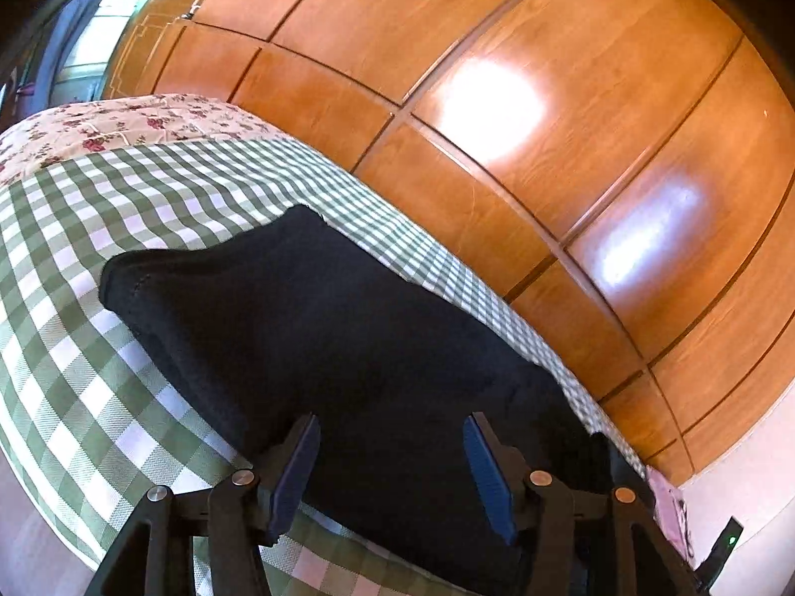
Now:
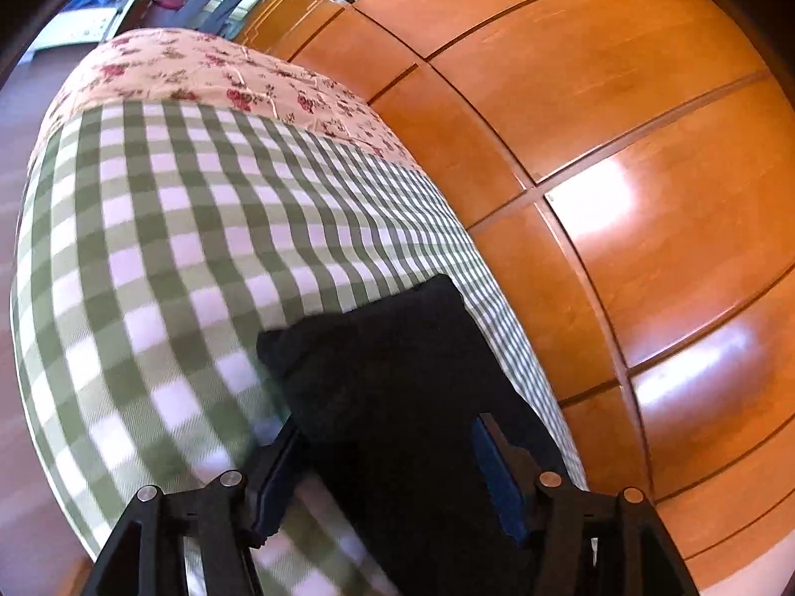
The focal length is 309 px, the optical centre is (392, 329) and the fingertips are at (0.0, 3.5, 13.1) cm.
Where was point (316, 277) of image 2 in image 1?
[166, 242]
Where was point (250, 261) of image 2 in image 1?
[111, 247]
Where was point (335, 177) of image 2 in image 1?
[184, 168]
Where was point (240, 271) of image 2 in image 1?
[104, 256]
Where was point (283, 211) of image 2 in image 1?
[133, 206]
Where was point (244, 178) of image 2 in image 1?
[101, 196]
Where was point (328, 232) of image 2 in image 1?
[176, 208]
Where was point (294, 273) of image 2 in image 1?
[146, 244]
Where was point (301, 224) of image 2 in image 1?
[150, 210]
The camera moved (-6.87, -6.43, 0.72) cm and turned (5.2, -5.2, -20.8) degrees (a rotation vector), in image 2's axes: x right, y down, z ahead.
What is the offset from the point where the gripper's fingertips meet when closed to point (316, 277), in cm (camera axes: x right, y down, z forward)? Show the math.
In image 1: (166, 242)
Lens distortion: too large to triangulate
Estimated depth ≈ 18.3 cm
Right of the camera ≈ -4.7 cm
Down from the camera ≈ -3.2 cm
From the fingertips = (right, down, depth) - fingertips = (-4.7, -3.2, 18.3) - (0.0, 3.5, 13.1) = (-4.7, -6.7, 5.2) cm
Would closing now pinch that exact spot? no
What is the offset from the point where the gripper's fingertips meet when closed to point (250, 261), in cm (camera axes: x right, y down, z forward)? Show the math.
In image 1: (111, 247)
Lens distortion: too large to triangulate
Estimated depth ≈ 14.8 cm
Right of the camera ≈ -7.5 cm
Down from the camera ≈ -3.6 cm
From the fingertips = (right, down, depth) - fingertips = (-7.5, -3.6, 14.8) - (0.0, 3.5, 13.1) = (-7.5, -7.1, 1.7) cm
Would closing now pinch that exact spot? no
